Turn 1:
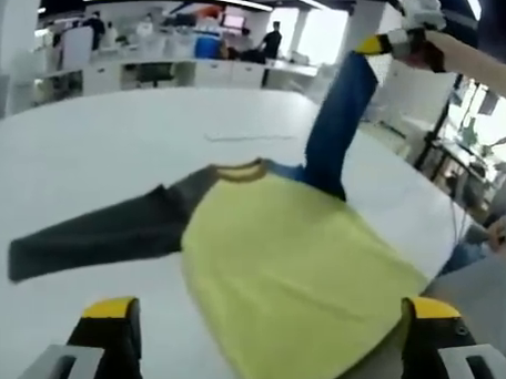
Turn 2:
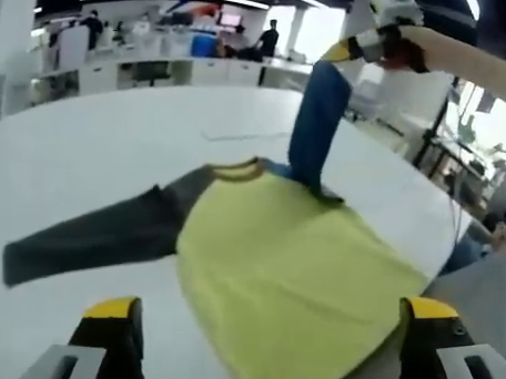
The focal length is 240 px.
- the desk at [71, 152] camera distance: 45 cm
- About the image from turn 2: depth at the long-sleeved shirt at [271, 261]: 32 cm
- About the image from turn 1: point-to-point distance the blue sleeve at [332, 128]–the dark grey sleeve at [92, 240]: 44 cm
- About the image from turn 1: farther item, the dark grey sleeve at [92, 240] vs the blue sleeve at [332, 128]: the blue sleeve
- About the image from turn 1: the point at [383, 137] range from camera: 381 cm
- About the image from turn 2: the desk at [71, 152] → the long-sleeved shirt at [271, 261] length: 54 cm
